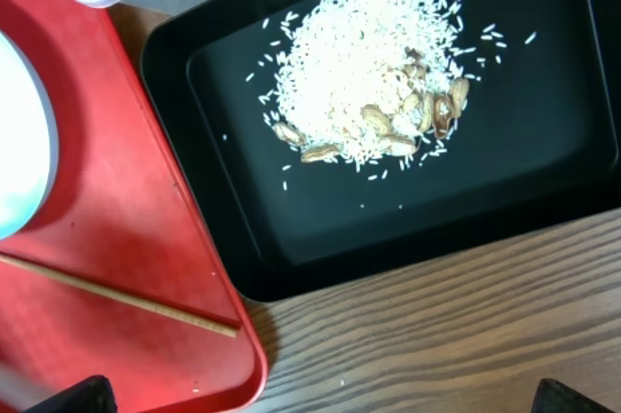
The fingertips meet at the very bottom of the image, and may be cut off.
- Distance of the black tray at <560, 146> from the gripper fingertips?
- 24.7 centimetres
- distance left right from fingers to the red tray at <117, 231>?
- left by 16.6 centimetres
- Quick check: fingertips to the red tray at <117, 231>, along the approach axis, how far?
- 24.4 centimetres
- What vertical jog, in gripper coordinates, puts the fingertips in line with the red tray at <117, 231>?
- down by 6.7 centimetres
